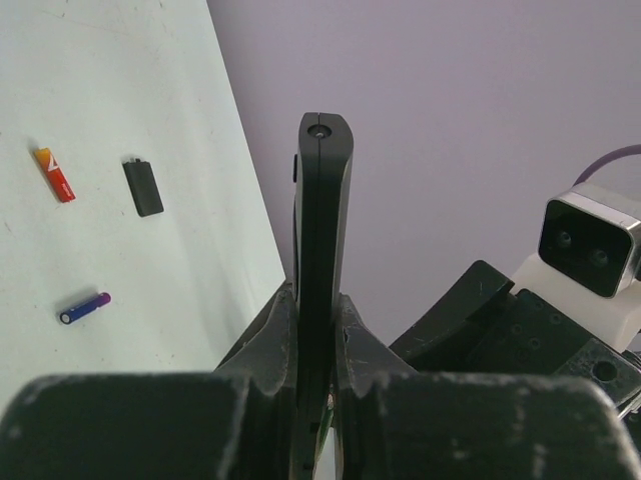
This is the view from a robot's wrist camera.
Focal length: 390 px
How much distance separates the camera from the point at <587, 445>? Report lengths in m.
Looks like 0.032 meters.
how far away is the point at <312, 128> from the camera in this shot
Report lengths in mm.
The camera is 96 millimeters from the point at <312, 128>.
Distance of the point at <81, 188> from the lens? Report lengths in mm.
The point at <81, 188> sits about 332 millimeters away.
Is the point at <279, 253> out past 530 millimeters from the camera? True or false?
True.
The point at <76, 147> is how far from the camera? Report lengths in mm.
The point at <76, 147> sits about 335 millimeters away.
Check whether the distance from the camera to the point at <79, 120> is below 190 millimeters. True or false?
False.
